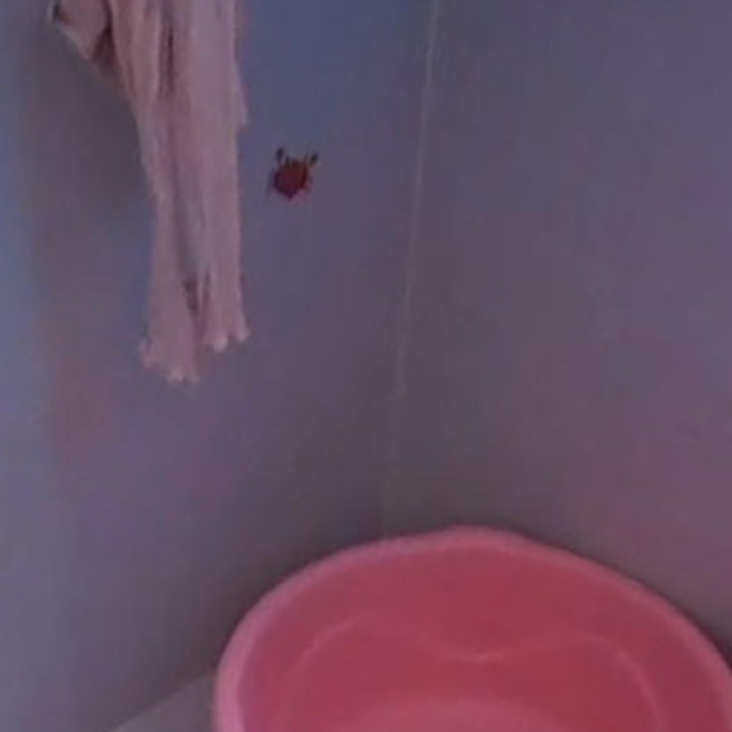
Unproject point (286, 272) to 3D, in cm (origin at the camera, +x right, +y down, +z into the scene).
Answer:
(-7.7, -9.1, 124.0)

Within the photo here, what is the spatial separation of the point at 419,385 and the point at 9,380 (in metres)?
0.430

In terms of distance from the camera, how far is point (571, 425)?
4.284 feet

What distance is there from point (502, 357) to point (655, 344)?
0.173m

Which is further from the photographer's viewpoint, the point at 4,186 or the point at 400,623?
the point at 400,623

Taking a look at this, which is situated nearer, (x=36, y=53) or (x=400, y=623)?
(x=36, y=53)

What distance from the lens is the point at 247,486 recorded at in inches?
57.43

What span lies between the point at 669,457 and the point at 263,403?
1.480ft

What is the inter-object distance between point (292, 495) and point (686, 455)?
0.472 meters

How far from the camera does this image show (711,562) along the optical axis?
1.369 meters

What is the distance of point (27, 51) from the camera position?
0.873 m

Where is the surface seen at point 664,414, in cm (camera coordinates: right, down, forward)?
(30.4, 4.9, 123.5)

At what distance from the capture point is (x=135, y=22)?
84.5 centimetres

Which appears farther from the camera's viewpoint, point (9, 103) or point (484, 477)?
point (484, 477)

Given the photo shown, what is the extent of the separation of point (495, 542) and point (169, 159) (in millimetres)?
530

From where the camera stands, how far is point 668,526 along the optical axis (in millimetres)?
1349

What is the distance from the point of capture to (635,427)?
1.265 metres

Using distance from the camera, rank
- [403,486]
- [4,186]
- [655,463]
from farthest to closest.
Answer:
1. [403,486]
2. [655,463]
3. [4,186]

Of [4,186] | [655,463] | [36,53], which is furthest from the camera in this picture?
[655,463]

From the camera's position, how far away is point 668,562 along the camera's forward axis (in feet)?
4.562

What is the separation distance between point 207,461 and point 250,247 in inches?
12.99

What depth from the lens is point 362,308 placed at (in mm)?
1272

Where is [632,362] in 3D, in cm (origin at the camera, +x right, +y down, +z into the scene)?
(25.8, -0.3, 118.4)
